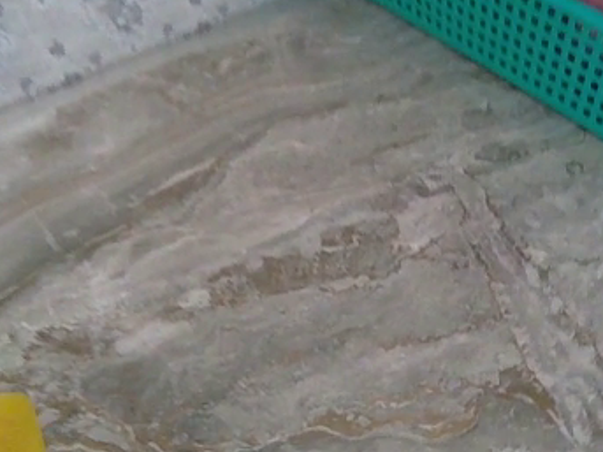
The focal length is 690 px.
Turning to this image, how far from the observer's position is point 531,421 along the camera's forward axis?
342 mm

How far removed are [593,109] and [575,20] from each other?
0.07m

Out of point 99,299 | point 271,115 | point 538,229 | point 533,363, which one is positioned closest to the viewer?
point 533,363

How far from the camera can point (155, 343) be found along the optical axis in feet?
1.21

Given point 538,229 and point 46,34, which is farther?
point 46,34

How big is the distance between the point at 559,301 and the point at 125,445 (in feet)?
0.79

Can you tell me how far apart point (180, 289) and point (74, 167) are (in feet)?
0.39

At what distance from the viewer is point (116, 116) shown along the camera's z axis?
481 mm

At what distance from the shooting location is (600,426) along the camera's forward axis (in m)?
0.34

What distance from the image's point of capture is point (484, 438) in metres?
0.34

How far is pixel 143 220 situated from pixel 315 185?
0.11 meters

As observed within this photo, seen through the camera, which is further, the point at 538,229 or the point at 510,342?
the point at 538,229

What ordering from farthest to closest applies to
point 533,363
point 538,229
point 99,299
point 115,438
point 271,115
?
point 271,115, point 538,229, point 99,299, point 533,363, point 115,438

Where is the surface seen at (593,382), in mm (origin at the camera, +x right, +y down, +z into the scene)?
(153, 82, 355)

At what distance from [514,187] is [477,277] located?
0.08 meters

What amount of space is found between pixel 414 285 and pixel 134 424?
6.42 inches

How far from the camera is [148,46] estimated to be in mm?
545

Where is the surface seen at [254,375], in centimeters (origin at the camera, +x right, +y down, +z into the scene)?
(-2.3, 7.5, 35.8)

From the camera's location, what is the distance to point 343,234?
1.369 feet

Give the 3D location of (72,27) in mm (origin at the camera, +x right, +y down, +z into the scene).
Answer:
(-162, -142, 498)

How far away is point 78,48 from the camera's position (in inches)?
20.19

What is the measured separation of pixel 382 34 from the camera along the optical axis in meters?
0.55

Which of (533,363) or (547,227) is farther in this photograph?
(547,227)
